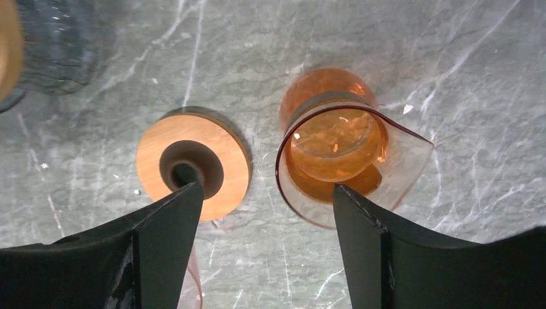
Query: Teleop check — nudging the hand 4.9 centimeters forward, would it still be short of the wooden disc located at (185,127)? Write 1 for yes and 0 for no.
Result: 1
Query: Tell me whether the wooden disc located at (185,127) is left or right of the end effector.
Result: Left
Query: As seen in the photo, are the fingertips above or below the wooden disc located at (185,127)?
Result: Below
